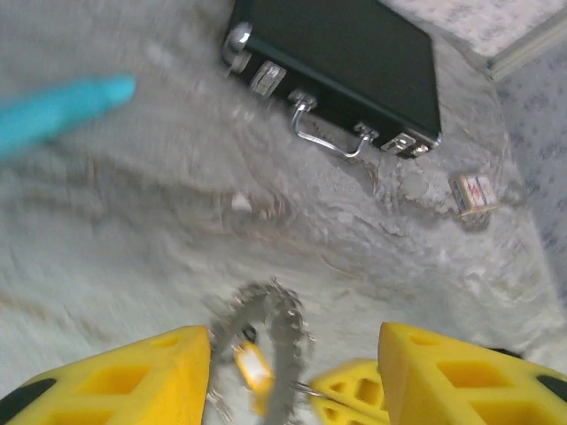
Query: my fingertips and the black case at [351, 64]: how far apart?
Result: 388 millimetres.
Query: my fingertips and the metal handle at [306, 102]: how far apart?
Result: 350 millimetres.
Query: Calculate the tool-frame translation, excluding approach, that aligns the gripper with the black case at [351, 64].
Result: Right: 69 millimetres and up: 54 millimetres.
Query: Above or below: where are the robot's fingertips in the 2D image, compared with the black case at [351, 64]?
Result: Below.
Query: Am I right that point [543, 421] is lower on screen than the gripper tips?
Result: Yes.
